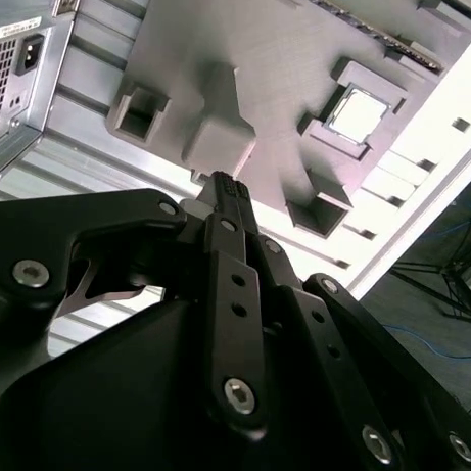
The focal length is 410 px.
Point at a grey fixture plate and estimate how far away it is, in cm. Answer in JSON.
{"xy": [257, 27], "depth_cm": 28.8}
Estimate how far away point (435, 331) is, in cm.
158.6
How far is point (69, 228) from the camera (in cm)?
9.0
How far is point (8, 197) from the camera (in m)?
0.381
